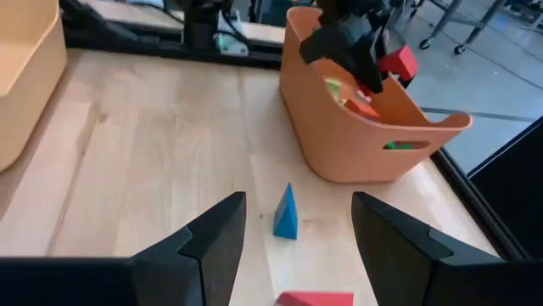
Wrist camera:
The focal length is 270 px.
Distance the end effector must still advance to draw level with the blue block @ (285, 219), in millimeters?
about 137 millimeters
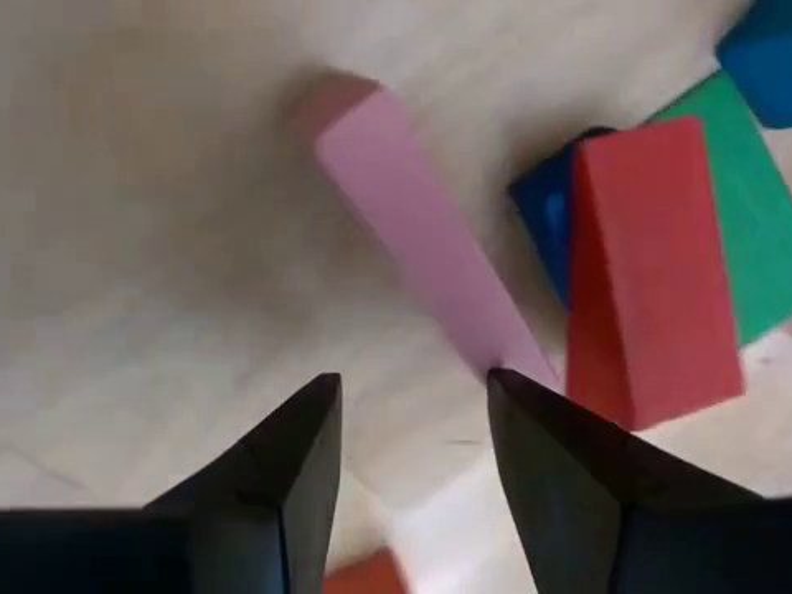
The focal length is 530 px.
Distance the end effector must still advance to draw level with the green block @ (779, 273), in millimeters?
about 20 millimeters
